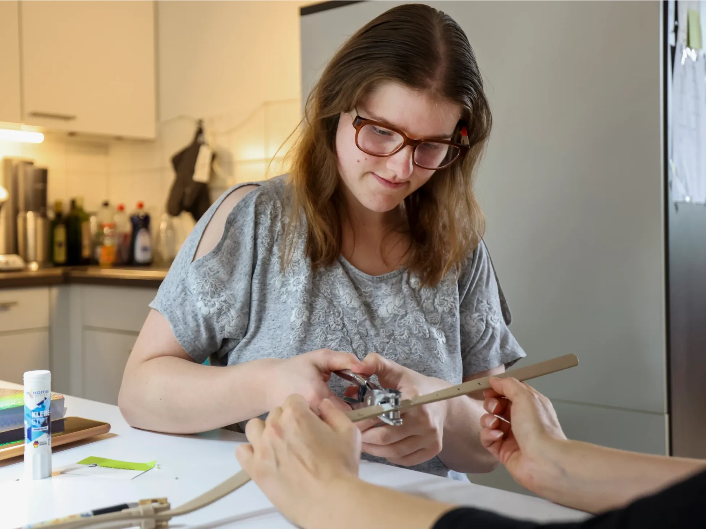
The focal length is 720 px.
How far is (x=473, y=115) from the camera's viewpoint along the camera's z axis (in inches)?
45.3

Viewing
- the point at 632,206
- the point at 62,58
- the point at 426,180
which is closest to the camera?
the point at 426,180

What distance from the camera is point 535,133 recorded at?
1741 mm

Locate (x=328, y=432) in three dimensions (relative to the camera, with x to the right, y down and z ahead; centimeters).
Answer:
(-2, 16, 68)

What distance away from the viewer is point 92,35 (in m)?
2.91

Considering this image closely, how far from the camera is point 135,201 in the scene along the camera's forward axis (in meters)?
3.25

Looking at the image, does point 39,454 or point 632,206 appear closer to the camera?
point 39,454

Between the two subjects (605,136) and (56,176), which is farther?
(56,176)

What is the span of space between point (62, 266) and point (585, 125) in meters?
2.26

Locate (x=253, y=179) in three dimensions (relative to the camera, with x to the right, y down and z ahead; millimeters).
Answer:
(-399, -340, 2854)

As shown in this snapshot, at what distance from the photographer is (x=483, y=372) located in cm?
127

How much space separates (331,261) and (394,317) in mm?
138

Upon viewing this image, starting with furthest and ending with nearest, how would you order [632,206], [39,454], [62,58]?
[62,58] → [632,206] → [39,454]

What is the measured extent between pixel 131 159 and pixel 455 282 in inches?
95.1

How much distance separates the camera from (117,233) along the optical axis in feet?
10.4

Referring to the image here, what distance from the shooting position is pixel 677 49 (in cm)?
163

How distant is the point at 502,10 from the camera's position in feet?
5.84

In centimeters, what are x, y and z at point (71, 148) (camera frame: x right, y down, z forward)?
(-127, -52, 316)

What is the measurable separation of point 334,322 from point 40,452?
1.58ft

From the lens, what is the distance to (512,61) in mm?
1769

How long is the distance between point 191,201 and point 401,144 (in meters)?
1.96

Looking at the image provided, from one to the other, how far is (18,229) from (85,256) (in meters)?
0.31

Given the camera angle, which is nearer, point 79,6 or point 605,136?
point 605,136
